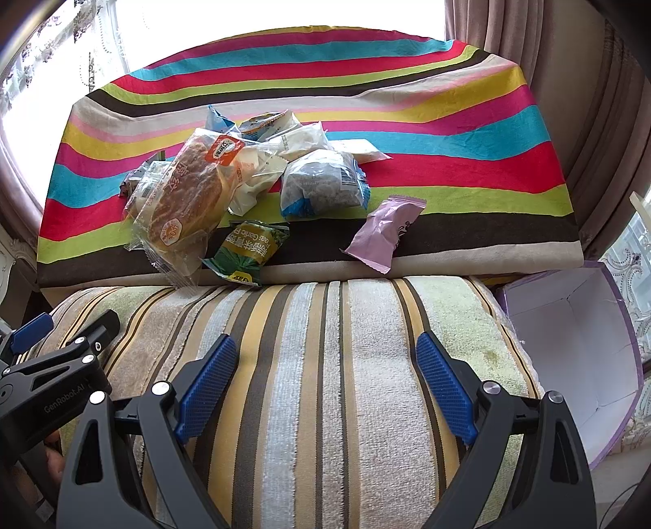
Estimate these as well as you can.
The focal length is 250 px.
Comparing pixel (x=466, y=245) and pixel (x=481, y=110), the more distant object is pixel (x=481, y=110).
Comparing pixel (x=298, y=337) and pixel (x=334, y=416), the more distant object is pixel (x=298, y=337).
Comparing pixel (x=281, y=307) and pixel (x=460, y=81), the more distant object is pixel (x=460, y=81).
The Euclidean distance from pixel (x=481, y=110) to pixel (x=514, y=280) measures 29.1 cm.
